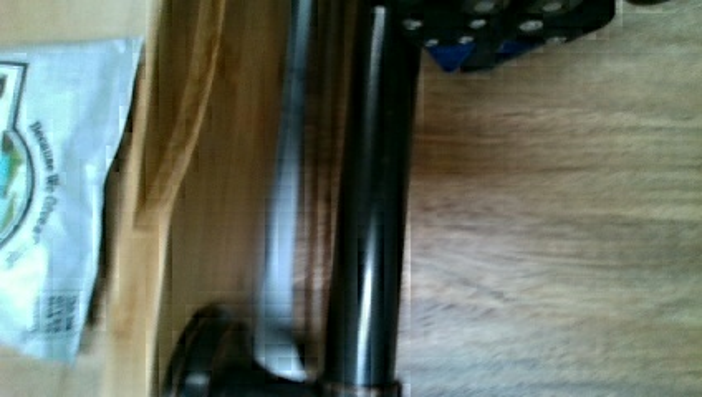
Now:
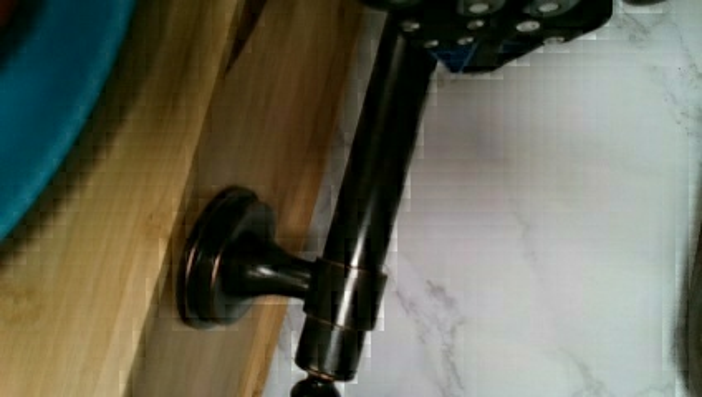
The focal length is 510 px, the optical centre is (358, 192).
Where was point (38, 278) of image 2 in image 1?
out of view
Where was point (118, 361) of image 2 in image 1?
out of view
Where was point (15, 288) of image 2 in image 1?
out of view
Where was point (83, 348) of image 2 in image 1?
out of view
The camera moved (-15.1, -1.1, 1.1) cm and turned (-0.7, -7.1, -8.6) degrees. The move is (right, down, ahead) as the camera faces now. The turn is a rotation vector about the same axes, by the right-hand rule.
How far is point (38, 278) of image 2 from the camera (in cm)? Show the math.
Same point in image 1: out of view, so can't triangulate
Depth by eye ≈ 14.4 cm
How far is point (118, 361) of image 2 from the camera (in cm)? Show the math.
Same point in image 1: out of view, so can't triangulate
Depth by eye ≈ 13.7 cm
